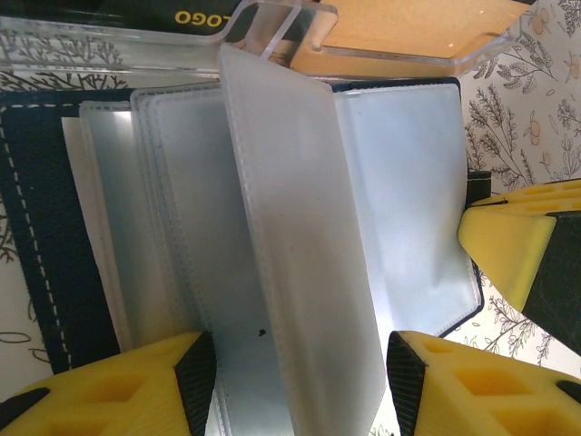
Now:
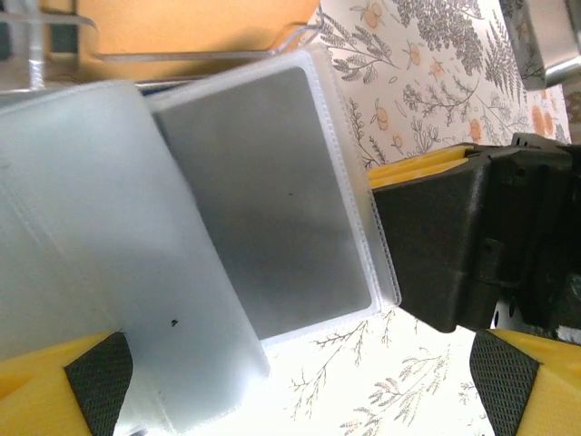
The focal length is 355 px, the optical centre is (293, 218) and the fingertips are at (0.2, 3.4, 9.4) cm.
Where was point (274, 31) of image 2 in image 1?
[466, 40]
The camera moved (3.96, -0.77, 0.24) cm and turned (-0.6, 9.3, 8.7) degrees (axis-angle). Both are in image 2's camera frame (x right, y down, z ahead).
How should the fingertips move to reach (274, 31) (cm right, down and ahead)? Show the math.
Same point in image 1: (466, 40)
Lens distortion: small
With the camera's turn undone = (466, 40) rotated by (0.6, -9.3, -8.7) degrees = (373, 27)
Shift in x = 373 - 274 = 99 px
Pixels from centre = 373 - 293 = 80 px
Depth = (focal length · move right - pixels from centre · move ahead) / shift = (355 · 3.96 - 80 · 0.24) / 99 = (1405.8 - 19.2) / 99 = 1386.6 / 99 = 14.0 cm
Right of the camera = (x - centre x) · depth / focal length = (274 - 293) · 14.0 / 355 = -0.7 cm
Down from the camera = (y - centre y) · depth / focal length = (31 - 218) · 14.0 / 355 = -7.4 cm
Offset = (right, down, depth) - fingertips = (-0.7, -7.4, 14.0) - (0.2, 3.4, 9.4) = (-0.9, -10.8, 4.6) cm
Between the fingers? no
